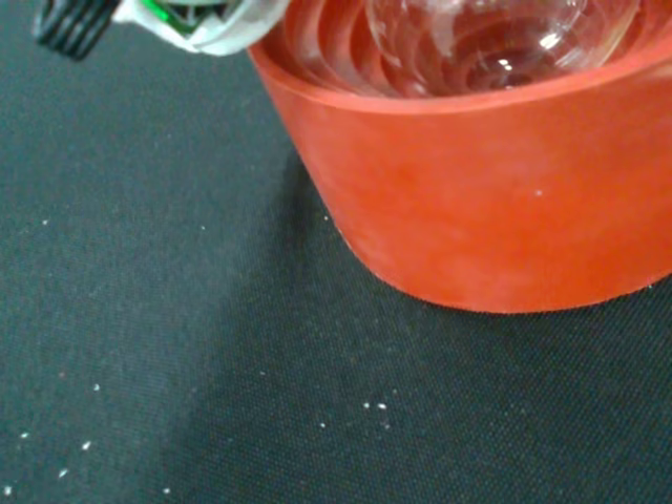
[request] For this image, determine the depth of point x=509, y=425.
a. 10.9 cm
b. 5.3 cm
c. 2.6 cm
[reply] a
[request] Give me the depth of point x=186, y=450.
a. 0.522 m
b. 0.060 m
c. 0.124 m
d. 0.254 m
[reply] c
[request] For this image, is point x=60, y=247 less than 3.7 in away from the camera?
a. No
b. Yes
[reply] a
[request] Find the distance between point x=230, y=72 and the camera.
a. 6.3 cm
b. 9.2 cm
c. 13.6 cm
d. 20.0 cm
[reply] d
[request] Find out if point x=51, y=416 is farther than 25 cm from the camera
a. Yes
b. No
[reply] b
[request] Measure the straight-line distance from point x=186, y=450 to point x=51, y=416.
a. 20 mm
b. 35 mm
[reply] b
